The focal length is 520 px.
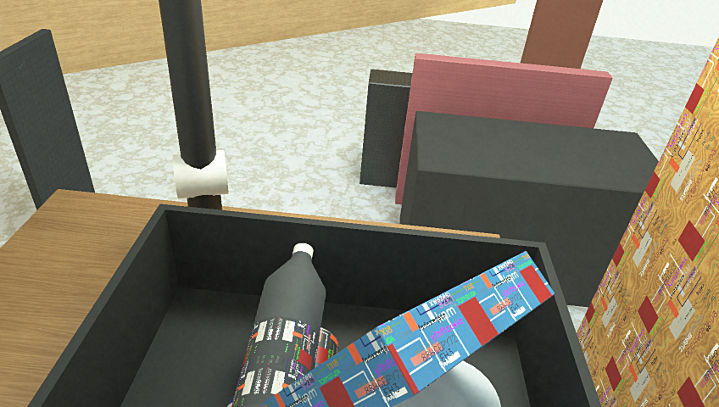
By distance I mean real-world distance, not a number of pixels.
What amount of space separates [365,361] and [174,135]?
259.1cm

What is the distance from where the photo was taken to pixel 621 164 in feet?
5.83

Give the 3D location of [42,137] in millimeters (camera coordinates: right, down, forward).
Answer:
(-1135, -235, 1861)

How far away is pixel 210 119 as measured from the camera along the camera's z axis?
86.3 cm

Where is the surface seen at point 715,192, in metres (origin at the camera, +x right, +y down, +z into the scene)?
(0.551, -0.018, 0.805)

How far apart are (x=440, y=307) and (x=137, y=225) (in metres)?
0.76

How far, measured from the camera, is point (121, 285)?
676 mm

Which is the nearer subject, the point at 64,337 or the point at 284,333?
the point at 284,333

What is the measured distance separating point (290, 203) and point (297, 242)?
60.83 inches

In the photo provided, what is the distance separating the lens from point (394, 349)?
0.40 metres

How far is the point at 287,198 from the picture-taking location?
7.778 feet

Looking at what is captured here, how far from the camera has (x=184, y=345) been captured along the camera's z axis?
79.8 centimetres

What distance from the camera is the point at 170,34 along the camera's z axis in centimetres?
77.2

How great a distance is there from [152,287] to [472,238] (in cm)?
48.9

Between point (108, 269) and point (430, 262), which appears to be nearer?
point (430, 262)

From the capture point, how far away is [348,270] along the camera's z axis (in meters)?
0.84
